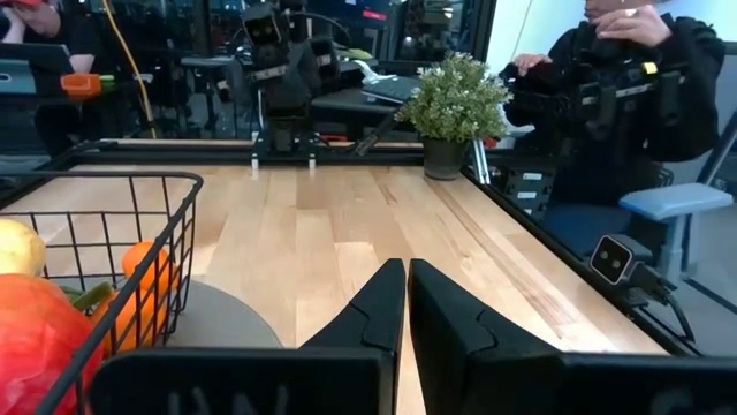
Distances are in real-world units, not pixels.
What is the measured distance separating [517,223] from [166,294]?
0.49m

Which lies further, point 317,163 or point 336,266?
point 317,163

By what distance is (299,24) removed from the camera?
0.56 meters

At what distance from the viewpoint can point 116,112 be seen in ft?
7.62

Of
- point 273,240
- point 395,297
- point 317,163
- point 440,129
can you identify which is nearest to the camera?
point 395,297

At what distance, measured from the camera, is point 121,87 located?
2361 millimetres

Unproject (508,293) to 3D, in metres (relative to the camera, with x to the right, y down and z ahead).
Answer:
(0.151, 0.089, 0.410)

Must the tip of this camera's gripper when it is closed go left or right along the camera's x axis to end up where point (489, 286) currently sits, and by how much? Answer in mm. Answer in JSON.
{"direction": "right", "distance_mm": 123}

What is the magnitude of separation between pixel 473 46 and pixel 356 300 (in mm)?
741

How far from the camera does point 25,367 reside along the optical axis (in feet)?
0.50

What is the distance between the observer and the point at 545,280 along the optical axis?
0.44 metres

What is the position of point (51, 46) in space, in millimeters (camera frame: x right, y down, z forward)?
(-1754, -905, 2019)

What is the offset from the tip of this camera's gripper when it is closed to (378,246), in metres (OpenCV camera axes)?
(-0.002, 0.025, 0.380)

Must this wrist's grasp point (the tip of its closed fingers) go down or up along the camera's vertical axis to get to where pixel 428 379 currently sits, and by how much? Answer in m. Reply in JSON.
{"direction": "down", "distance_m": 0.019}

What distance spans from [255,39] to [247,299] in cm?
37.2

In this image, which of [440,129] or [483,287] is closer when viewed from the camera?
[483,287]

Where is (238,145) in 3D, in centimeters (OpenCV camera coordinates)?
(-29.9, -14.9, 83.7)

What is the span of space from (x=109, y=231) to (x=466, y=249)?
1.537 feet

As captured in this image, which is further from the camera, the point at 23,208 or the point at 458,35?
the point at 458,35

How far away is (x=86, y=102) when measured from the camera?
6.878ft

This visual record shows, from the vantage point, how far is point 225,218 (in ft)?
1.77

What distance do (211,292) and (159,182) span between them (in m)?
0.36

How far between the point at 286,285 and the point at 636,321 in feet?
1.20

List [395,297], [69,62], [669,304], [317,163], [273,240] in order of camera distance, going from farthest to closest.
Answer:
[69,62]
[317,163]
[273,240]
[669,304]
[395,297]

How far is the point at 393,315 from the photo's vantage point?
0.227 feet

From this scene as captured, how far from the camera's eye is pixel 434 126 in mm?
651

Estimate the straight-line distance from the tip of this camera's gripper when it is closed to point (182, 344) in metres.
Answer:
0.28
